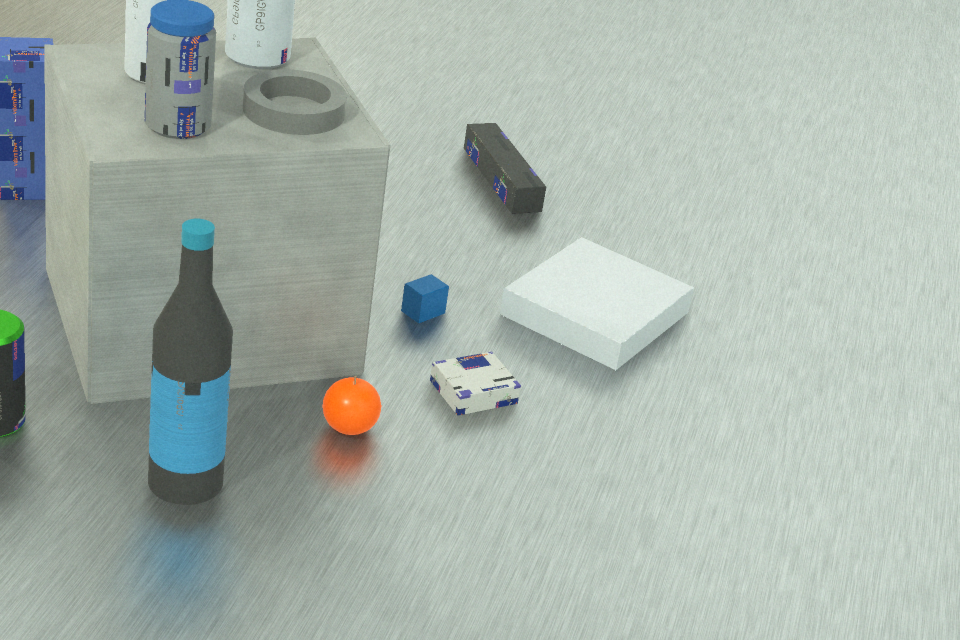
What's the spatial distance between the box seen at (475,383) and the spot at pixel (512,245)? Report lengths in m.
0.4 metres

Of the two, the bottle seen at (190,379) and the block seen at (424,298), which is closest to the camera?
the bottle

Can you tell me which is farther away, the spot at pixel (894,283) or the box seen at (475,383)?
the spot at pixel (894,283)

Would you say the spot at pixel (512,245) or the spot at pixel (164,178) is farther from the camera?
the spot at pixel (512,245)

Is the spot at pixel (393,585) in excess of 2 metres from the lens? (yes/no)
no

